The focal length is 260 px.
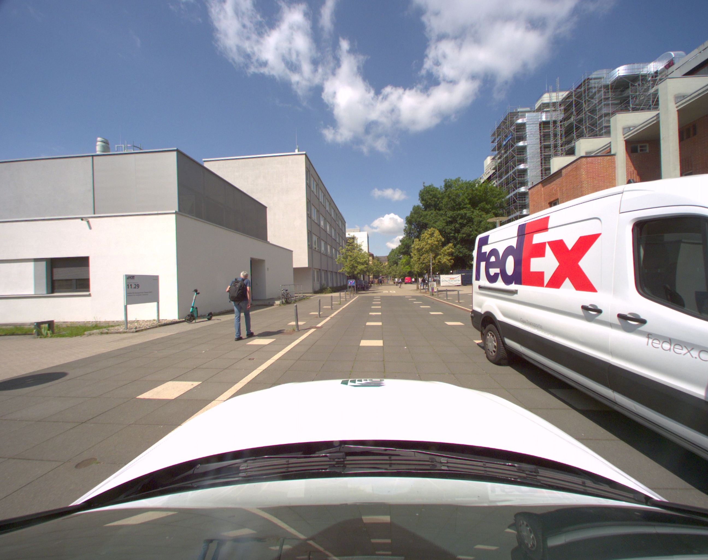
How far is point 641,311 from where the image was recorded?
2.14 metres

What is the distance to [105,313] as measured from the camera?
1100 cm

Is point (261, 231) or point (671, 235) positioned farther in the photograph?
point (261, 231)

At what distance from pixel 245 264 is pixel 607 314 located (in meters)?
16.8

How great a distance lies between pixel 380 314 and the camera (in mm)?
12184

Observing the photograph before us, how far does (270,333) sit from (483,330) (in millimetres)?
5859

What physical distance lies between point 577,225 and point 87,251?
16004 mm

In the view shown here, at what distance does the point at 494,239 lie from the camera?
15.8 feet

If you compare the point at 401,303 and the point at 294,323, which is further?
the point at 401,303

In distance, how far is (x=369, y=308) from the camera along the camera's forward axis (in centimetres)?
1467

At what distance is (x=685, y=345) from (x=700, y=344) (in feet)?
0.32

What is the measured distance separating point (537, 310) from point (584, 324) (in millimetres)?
765

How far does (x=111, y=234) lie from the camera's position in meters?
11.0

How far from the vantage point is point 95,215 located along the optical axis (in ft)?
43.4

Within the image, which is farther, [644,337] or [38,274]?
[38,274]

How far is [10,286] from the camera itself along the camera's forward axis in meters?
11.4

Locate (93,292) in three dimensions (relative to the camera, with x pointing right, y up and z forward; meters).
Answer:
(-11.08, -0.57, 11.04)

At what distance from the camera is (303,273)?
31621mm

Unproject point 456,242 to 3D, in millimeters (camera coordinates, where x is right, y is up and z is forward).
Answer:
(17190, 6312, 46820)

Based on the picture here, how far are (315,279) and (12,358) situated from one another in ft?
92.5

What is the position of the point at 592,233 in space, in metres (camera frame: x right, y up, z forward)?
(2.36, 0.44, 2.67)

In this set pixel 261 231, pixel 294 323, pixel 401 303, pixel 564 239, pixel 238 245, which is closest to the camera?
pixel 564 239

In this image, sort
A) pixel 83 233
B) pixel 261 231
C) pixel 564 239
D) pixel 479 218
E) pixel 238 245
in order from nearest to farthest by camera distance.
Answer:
pixel 564 239 < pixel 83 233 < pixel 238 245 < pixel 261 231 < pixel 479 218
